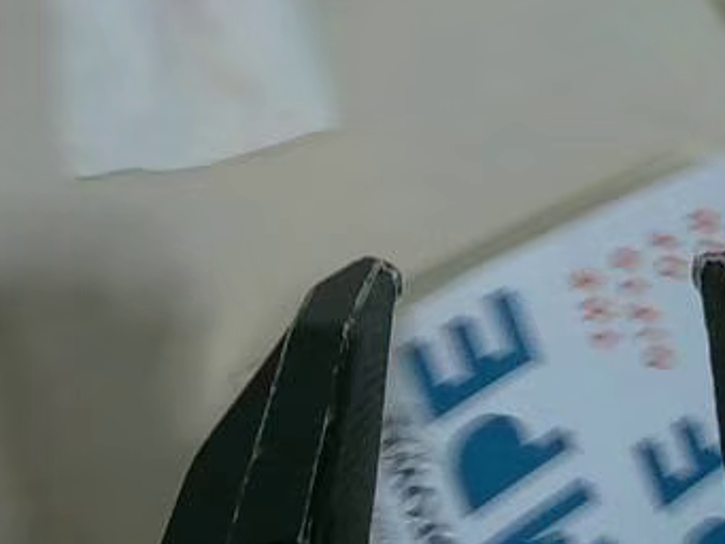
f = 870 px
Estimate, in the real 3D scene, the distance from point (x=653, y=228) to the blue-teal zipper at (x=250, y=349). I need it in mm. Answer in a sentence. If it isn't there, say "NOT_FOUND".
NOT_FOUND
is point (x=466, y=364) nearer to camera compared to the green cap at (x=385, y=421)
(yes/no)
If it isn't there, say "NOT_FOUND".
NOT_FOUND
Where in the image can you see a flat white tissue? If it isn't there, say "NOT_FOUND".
(x=183, y=41)
